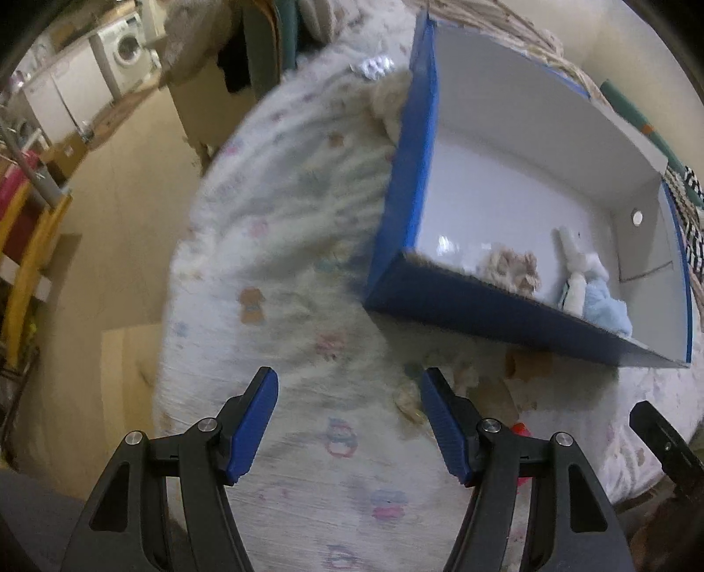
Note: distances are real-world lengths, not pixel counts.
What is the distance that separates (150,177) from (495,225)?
49.48 inches

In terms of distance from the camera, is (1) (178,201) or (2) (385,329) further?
(1) (178,201)

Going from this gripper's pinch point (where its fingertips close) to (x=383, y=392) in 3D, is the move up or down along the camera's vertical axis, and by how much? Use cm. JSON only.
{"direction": "down", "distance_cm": 2.9}

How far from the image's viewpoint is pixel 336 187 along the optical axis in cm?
23.7

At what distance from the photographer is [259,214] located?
219 mm

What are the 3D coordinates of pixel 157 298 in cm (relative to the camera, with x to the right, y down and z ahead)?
(-59.8, -0.2, 69.3)

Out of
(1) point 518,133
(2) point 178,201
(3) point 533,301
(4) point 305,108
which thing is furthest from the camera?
(2) point 178,201

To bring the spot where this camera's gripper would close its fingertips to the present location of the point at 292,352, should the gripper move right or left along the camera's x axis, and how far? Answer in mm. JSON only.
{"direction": "left", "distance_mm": 39}

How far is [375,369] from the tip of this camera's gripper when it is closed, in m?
0.06

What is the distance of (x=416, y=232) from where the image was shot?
87mm

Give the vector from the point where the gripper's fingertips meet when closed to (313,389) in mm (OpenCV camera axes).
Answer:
(-24, 26, 44)

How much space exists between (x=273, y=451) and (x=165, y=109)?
1.84 m

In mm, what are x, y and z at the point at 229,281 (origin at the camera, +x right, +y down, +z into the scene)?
(-91, -13, 190)

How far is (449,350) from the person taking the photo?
7.52 inches

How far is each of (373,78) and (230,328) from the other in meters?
0.43

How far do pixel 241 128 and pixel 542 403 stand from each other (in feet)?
1.40

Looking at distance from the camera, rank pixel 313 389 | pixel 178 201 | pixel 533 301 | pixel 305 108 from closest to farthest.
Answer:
pixel 533 301, pixel 313 389, pixel 305 108, pixel 178 201

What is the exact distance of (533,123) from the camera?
18.8 cm

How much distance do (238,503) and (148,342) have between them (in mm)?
606

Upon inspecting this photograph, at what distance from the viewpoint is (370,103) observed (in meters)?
0.28

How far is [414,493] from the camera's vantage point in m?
0.15

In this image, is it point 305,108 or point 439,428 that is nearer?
point 439,428

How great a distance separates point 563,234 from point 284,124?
0.33 metres

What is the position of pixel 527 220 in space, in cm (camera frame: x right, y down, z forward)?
(18.1, -8.1, 22.4)

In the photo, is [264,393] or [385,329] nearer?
[264,393]

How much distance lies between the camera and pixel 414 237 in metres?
0.09

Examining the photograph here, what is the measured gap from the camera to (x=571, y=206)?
0.23 meters
